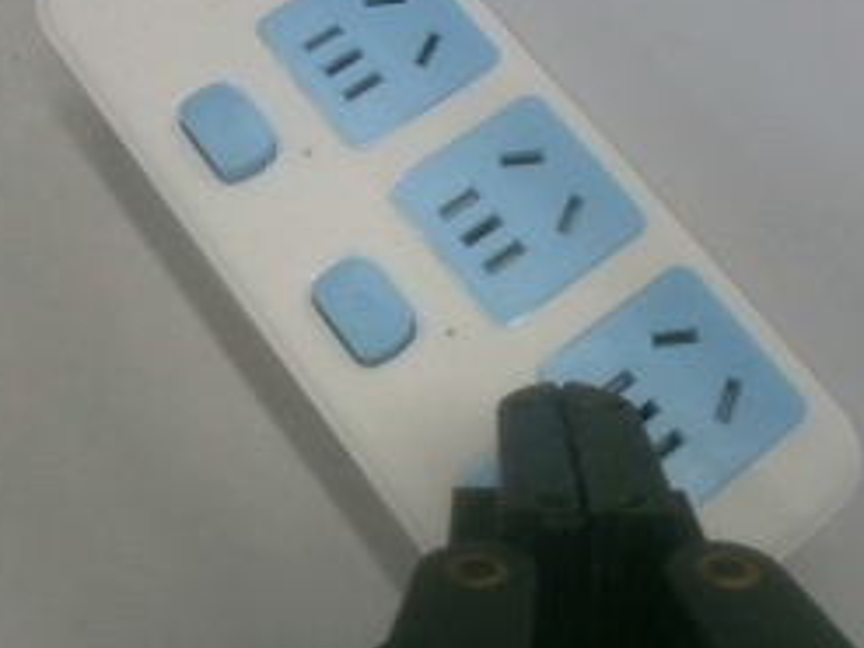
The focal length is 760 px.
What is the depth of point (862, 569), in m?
0.150
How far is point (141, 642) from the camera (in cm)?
14.1
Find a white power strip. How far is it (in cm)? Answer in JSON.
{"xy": [452, 260], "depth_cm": 13.0}
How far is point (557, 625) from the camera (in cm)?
7.9
